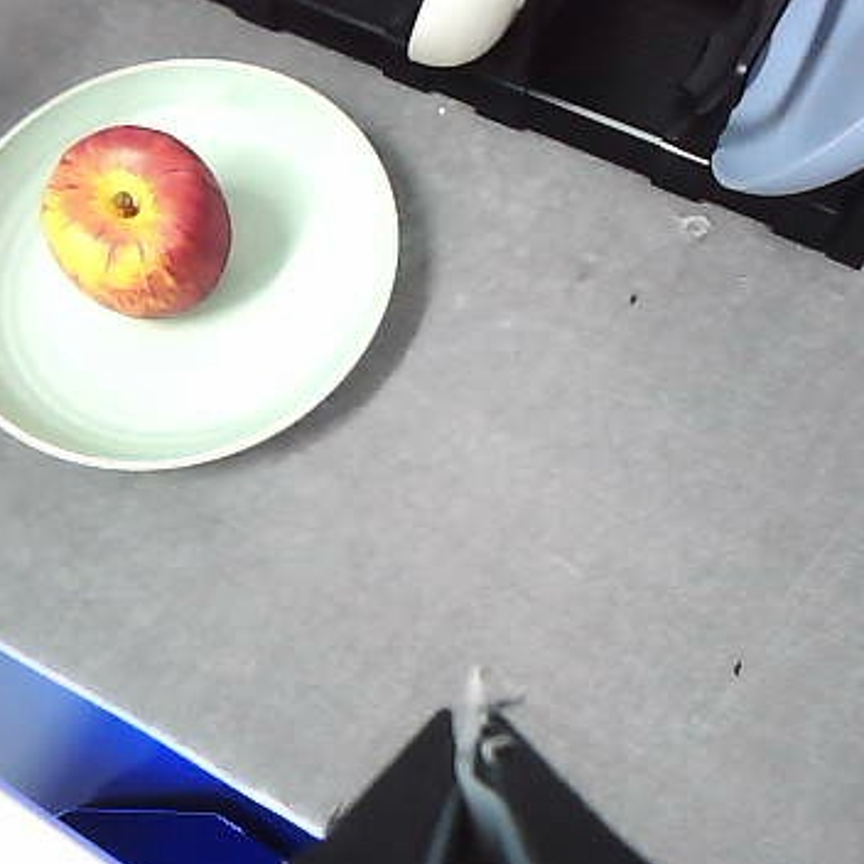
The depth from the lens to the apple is 43 centimeters.
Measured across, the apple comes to 7 centimeters.
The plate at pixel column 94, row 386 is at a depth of 47 centimeters.
